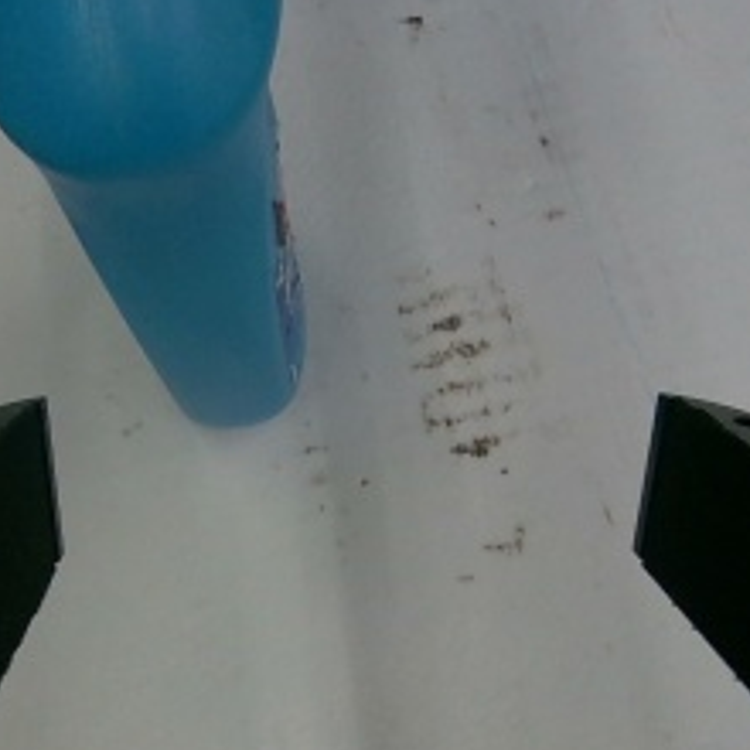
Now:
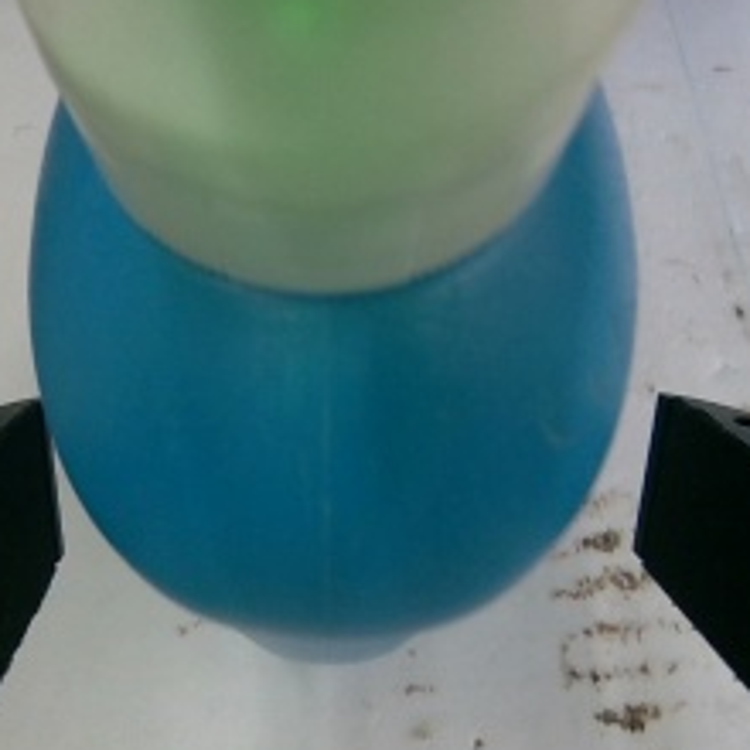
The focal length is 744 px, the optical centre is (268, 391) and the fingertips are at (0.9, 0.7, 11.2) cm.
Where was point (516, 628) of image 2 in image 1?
[386, 396]
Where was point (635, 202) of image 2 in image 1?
[458, 66]
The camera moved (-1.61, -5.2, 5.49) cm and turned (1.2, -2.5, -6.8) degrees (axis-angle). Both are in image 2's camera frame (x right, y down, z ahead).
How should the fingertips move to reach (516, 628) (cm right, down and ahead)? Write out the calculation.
Same point in image 1: (386, 396)
Lens distortion: small
Without the rotation = (386, 396) rotated by (-1.2, 2.5, 6.8) degrees = (417, 428)
Shift in y = 428 - 628 = -200 px
Pixels from centre = 428 - 391 = 37 px
Depth = (focal length * move down - pixels from centre * move ahead) / shift = (744 * (-5.2) - 37 * 5.49) / (-200) = (-3868.8 - 203.13) / (-200) = -4071.93 / (-200) = 20.4 cm
Right of the camera = (x - centre x) * depth / focal length = (516 - 268) * 20.4 / 744 = 6.8 cm
Down from the camera = (y - centre y) * depth / focal length = (628 - 391) * 20.4 / 744 = 6.5 cm
From the fingertips = (right, down, depth) - fingertips = (6.8, 6.5, 20.4) - (0.9, 0.7, 11.2) = (5.9, 5.8, 9.2) cm
Would closing now pinch that exact spot? no
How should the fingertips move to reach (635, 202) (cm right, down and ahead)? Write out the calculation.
Same point in image 1: (458, 66)
Lens distortion: small
Without the rotation = (458, 66) rotated by (-1.2, 2.5, 6.8) degrees = (528, 107)
Shift in x = 528 - 635 = -107 px
Pixels from centre = 528 - 268 = 260 px
Depth = (focal length * move right - pixels from centre * move ahead) / shift = (744 * (-1.61) - 260 * 5.49) / (-107) = (-1197.84 - 1427.4) / (-107) = -2625.24 / (-107) = 24.5 cm
Right of the camera = (x - centre x) * depth / focal length = (635 - 268) * 24.5 / 744 = 12.1 cm
Down from the camera = (y - centre y) * depth / focal length = (202 - 391) * 24.5 / 744 = -6.2 cm
From the fingertips = (right, down, depth) - fingertips = (12.1, -6.2, 24.5) - (0.9, 0.7, 11.2) = (11.2, -6.9, 13.3) cm
Would closing now pinch that exact spot? no
